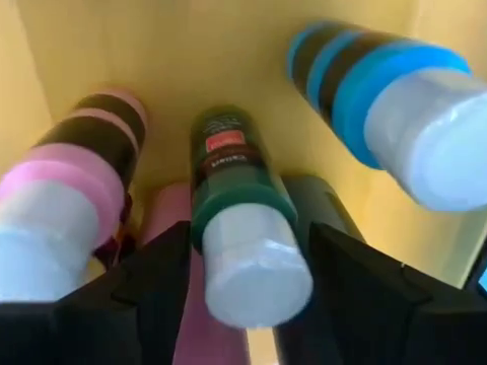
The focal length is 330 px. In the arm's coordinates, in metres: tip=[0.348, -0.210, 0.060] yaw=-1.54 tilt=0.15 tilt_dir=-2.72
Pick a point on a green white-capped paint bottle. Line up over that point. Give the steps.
Green white-capped paint bottle: at (239, 217)
Where the gripper would land: (254, 236)
Error right in the image ≈ -0.007 m
Error up in the image ≈ 0.019 m
Image right, in the arm's axes = (cos(yaw), sin(yaw)) = (cos(-1.54), sin(-1.54)) = (0.031, -1.000)
Image up, in the arm's axes = (-sin(yaw), cos(yaw)) = (1.000, 0.031)
Move = error right · image right + error up · image up = -0.007 · (0.031, -1.000) + 0.019 · (1.000, 0.031) = (0.019, 0.008) m
Target = tip + move = (0.348, -0.210) + (0.019, 0.008) = (0.367, -0.202) m
Distance to move = √(0.019² + 0.008²) = 0.021 m
Lined up already (within 0.02 m)? 0.021 ≥ 0.02, so no
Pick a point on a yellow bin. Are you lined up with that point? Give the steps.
Yellow bin: at (205, 51)
Where the gripper would land: (254, 236)
Error right in the image ≈ -0.014 m
Error up in the image ≈ 0.049 m
Image right, in the arm's axes = (cos(yaw), sin(yaw)) = (cos(-1.54), sin(-1.54)) = (0.031, -1.000)
Image up, in the arm's axes = (-sin(yaw), cos(yaw)) = (1.000, 0.031)
Move = error right · image right + error up · image up = -0.014 · (0.031, -1.000) + 0.049 · (1.000, 0.031) = (0.049, 0.016) m
Target = tip + move = (0.348, -0.210) + (0.049, 0.016) = (0.397, -0.194) m
Distance to move = √(0.049² + 0.016²) = 0.052 m
Lined up (within 0.02 m)? 0.052 ≥ 0.02, so no
